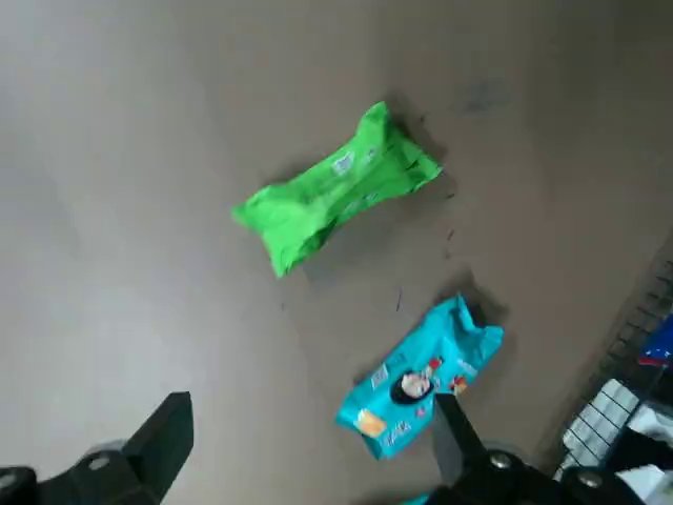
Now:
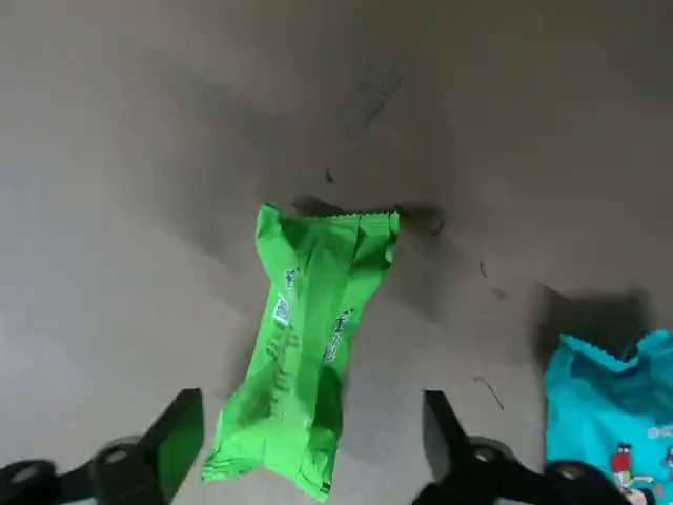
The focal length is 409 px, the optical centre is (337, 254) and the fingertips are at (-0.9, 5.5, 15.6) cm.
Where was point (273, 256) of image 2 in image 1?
[368, 133]
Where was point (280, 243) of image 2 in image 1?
[377, 130]
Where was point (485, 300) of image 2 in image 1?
[437, 252]
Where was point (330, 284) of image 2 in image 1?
[384, 174]
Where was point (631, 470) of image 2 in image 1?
[434, 370]
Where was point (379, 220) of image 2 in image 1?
[429, 164]
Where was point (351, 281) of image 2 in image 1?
[394, 181]
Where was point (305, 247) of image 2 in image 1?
[388, 144]
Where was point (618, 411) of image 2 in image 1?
[453, 343]
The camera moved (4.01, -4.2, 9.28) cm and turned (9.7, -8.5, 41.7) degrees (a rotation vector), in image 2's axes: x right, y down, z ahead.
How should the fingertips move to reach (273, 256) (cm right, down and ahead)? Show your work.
Same point in image 1: (368, 133)
Lens distortion: small
With the camera's turn undone = (368, 133) rotated by (-9.7, 8.5, -41.7) degrees = (360, 188)
Shift in x = 360 − 273 = 87 px
Pixels from centre = 360 − 337 = 23 px
Depth = (focal length × move right − pixels from centre × move ahead) ÷ shift = (409 × 4.01 − 23 × 9.28) ÷ 87 = (1640.09 − 213.44) ÷ 87 = 1426.65 ÷ 87 = 16.4 cm
Right of the camera = (x − centre x) × depth ÷ focal length = (273 − 337) × 16.4 ÷ 409 = -2.6 cm
Down from the camera = (y − centre y) × depth ÷ focal length = (256 − 254) × 16.4 ÷ 409 = 0.1 cm
From the fingertips = (right, down, depth) − fingertips = (-2.6, 0.1, 16.4) − (-0.9, 5.5, 15.6) = (-1.7, -5.4, 0.8) cm
Would closing now pinch that exact spot? no
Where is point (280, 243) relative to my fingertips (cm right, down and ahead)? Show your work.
Same point in image 1: (377, 130)
Lens distortion: small
With the camera's turn undone = (377, 130) rotated by (-9.7, 8.5, -41.7) degrees = (364, 180)
Shift in x = 364 − 280 = 84 px
Pixels from centre = 364 − 337 = 27 px
Depth = (focal length × move right − pixels from centre × move ahead) ÷ shift = (409 × 4.01 − 27 × 9.28) ÷ 84 = (1640.09 − 250.56) ÷ 84 = 1389.53 ÷ 84 = 16.5 cm
Right of the camera = (x − centre x) × depth ÷ focal length = (280 − 337) × 16.5 ÷ 409 = -2.3 cm
Down from the camera = (y − centre y) × depth ÷ focal length = (243 − 254) × 16.5 ÷ 409 = -0.4 cm
From the fingertips = (right, down, depth) − fingertips = (-2.3, -0.4, 16.5) − (-0.9, 5.5, 15.6) = (-1.4, -5.9, 0.9) cm
Would closing now pinch that exact spot? no
